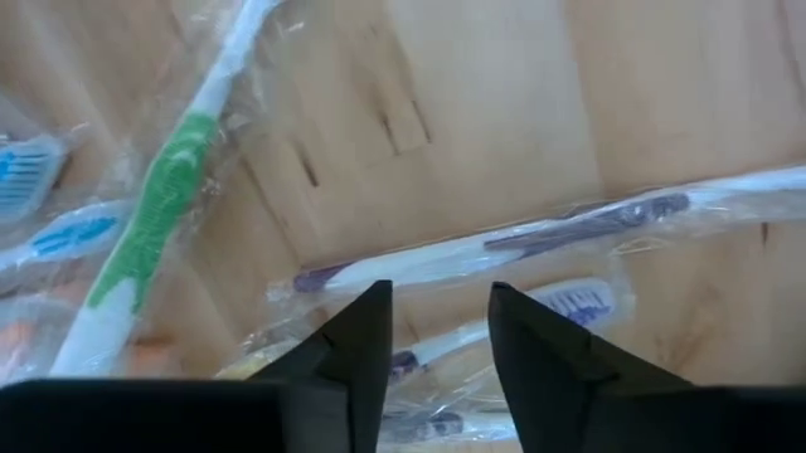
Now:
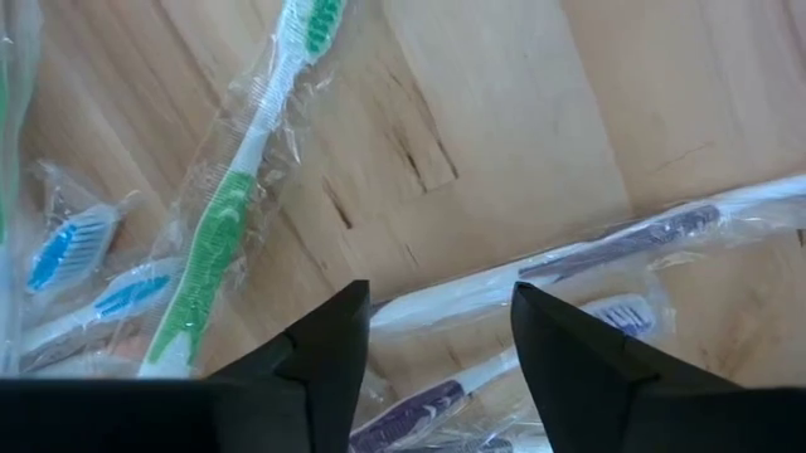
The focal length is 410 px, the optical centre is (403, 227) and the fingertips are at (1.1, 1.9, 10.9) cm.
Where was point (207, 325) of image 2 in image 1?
[155, 273]
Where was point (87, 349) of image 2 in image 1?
[22, 289]
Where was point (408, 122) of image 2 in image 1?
[384, 78]
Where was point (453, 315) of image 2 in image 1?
[414, 283]
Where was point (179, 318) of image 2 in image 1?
[124, 264]
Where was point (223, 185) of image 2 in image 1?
[181, 126]
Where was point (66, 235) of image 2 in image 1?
[2, 164]
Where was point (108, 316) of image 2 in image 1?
[46, 255]
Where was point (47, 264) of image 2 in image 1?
out of view
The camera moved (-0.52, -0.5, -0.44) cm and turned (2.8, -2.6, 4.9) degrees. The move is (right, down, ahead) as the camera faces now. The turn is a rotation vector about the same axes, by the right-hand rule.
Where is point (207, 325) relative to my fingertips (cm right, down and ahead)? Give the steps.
In image 1: (155, 273)
Lens distortion: small
Without the rotation = (155, 273) rotated by (-2.8, 2.6, -4.9) degrees = (183, 312)
Parallax in x = 183 - 207 = -24 px
Pixels from centre = 183 - 403 = -220 px
Depth = (focal length * move right - pixels from centre * move ahead) / parallax = (410 * (-0.52) - (-220) * (-0.44)) / (-24) = (-213.2 - 96.8) / (-24) = -310 / (-24) = 12.9 cm
Right of the camera = (x - centre x) * depth / focal length = (207 - 403) * 12.9 / 410 = -6.2 cm
Down from the camera = (y - centre y) * depth / focal length = (325 - 227) * 12.9 / 410 = 3.1 cm
From the fingertips = (right, down, depth) - fingertips = (-6.2, 3.1, 12.9) - (1.1, 1.9, 10.9) = (-7.3, 1.2, 2.0) cm
Between the fingers? no
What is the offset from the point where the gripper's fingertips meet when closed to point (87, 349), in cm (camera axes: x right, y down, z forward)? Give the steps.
In image 1: (22, 289)
Lens distortion: small
Without the rotation = (22, 289) rotated by (-2.8, 2.6, -4.9) degrees = (59, 338)
Parallax in x = 59 - 87 = -28 px
Pixels from centre = 59 - 403 = -344 px
Depth = (focal length * move right - pixels from centre * move ahead) / parallax = (410 * (-0.52) - (-344) * (-0.44)) / (-28) = (-213.2 - 151.36) / (-28) = -364.56 / (-28) = 13.0 cm
Right of the camera = (x - centre x) * depth / focal length = (87 - 403) * 13.0 / 410 = -10.0 cm
Down from the camera = (y - centre y) * depth / focal length = (349 - 227) * 13.0 / 410 = 3.9 cm
From the fingertips = (right, down, depth) - fingertips = (-10.0, 3.9, 13.0) - (1.1, 1.9, 10.9) = (-11.1, 2.0, 2.1) cm
Between the fingers? no
